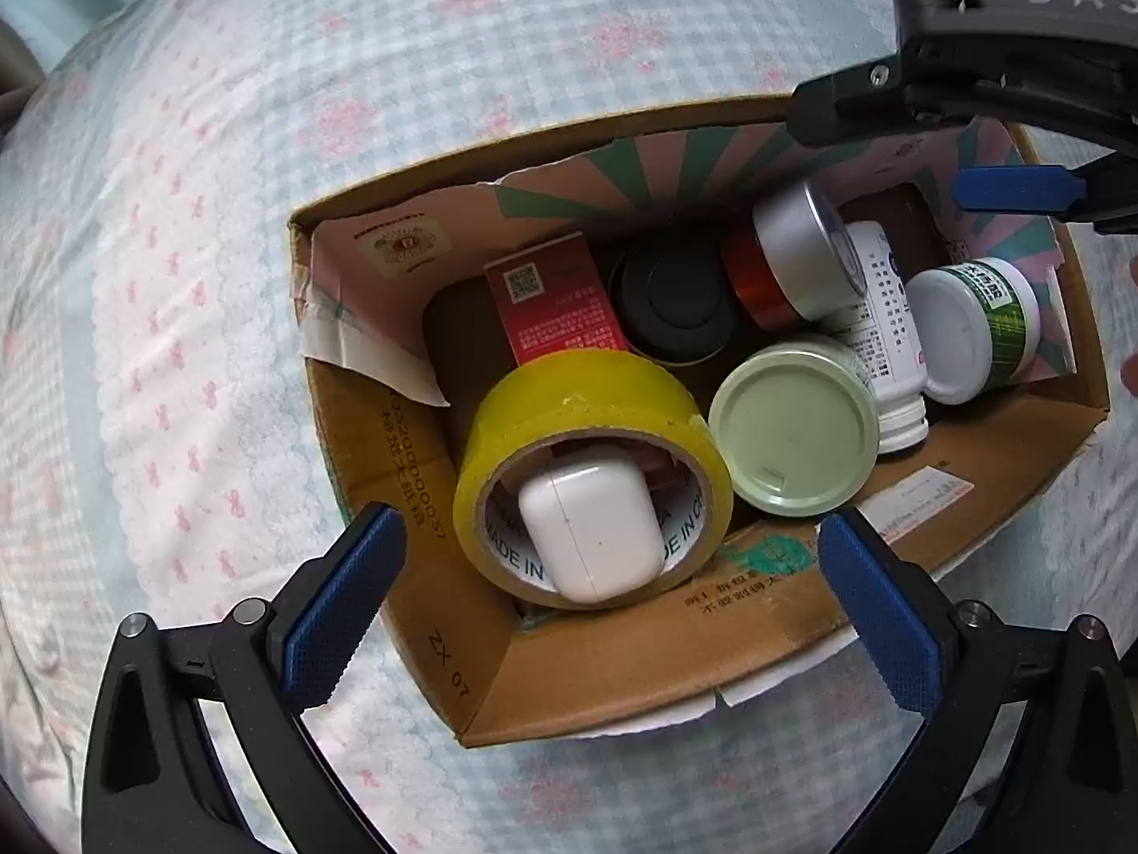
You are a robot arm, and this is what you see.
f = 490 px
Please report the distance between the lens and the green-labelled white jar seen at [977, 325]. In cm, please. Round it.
18 centimetres

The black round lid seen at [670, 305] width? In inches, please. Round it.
2 inches

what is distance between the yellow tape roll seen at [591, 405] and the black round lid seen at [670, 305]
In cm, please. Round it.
6 centimetres

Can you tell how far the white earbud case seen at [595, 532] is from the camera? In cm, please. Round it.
16 centimetres

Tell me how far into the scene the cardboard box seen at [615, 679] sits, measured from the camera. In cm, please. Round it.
13 centimetres

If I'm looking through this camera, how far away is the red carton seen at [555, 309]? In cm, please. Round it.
18 centimetres

